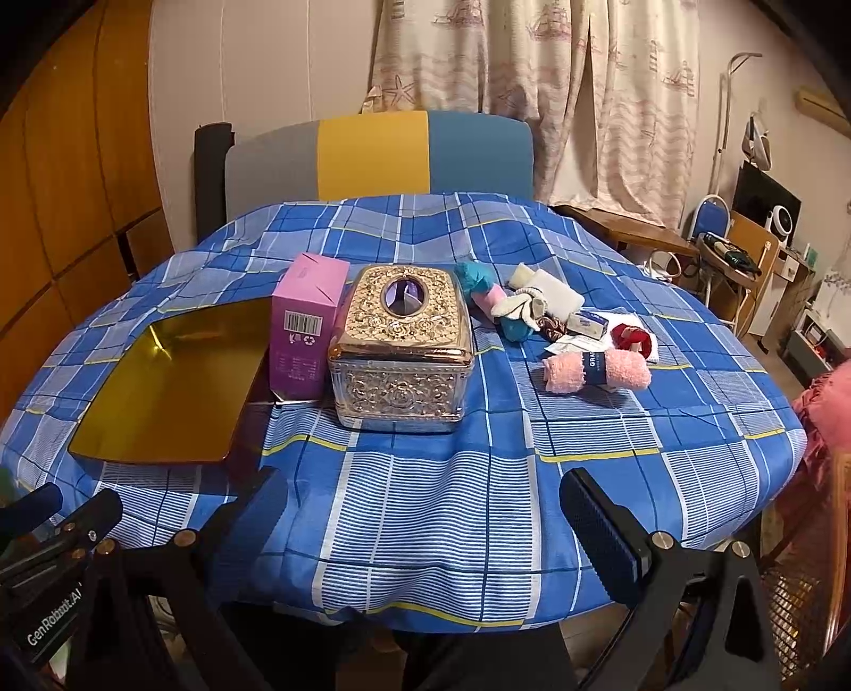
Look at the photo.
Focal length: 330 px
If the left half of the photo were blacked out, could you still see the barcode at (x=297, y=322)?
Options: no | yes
no
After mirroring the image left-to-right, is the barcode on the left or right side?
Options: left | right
right
